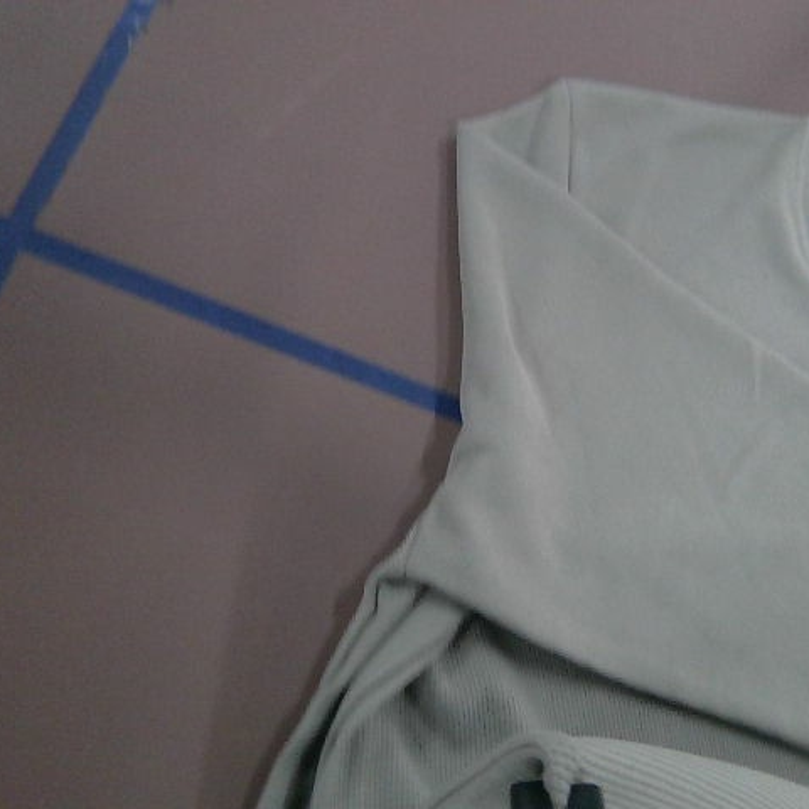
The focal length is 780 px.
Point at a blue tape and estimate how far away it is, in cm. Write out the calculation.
Location: (90, 265)
Opposite edges: (27, 239), (459, 411)
Span in pixels = sqrt((459 - 27)**2 + (411 - 239)**2) = 465 px
Real span ~ 17.7 cm
Depth = focal length * real span / span in pixels = 780 * 17.7 / 465 = 29.7 cm
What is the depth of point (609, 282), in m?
0.37
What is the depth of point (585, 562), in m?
0.33
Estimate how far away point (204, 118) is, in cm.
32.8
